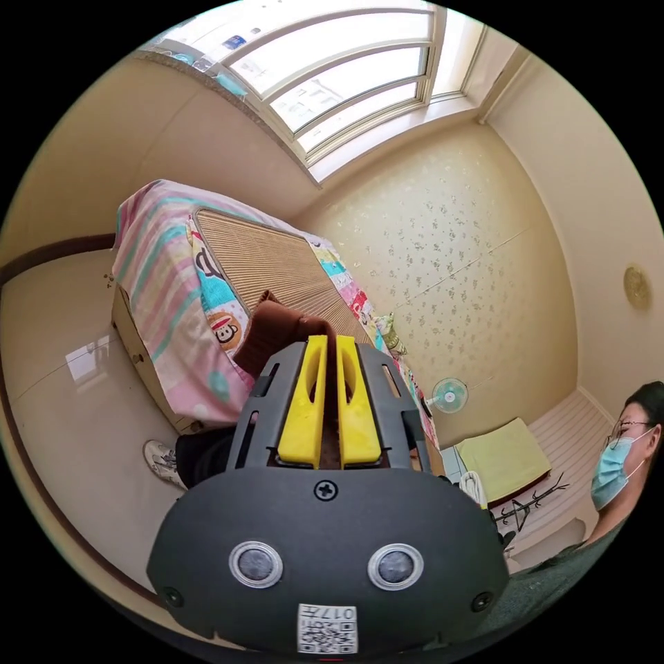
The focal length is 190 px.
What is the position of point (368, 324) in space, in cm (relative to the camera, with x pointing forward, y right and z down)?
(160.8, 27.6, -12.0)

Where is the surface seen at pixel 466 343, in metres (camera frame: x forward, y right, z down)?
(2.023, 1.568, 0.051)

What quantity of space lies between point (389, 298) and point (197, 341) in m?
1.97

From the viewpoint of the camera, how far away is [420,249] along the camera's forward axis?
1.83m

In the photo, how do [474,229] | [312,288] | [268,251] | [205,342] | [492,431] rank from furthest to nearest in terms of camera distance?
[492,431], [474,229], [312,288], [268,251], [205,342]

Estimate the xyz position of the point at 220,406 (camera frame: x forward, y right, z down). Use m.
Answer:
(0.398, -0.271, 0.158)

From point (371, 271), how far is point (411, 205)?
2.854 feet

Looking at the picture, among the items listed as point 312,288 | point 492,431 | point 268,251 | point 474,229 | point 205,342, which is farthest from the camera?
point 492,431

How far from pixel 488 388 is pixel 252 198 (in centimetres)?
342.8

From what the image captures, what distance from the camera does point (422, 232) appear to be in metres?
1.77

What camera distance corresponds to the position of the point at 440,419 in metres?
2.42

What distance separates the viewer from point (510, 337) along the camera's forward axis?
1843mm

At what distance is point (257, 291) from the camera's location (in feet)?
1.76

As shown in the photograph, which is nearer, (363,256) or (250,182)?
(250,182)

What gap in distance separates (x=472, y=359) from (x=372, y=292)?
59.25 inches

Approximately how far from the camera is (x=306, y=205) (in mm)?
1855

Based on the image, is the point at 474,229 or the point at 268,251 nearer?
the point at 268,251

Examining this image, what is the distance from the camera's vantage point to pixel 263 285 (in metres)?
0.58

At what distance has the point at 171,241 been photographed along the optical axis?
1.097 ft

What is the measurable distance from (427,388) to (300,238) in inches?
88.04

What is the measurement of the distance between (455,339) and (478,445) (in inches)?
68.43

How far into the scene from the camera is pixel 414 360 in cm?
222.9

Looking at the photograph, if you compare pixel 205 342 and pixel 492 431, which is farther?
pixel 492 431
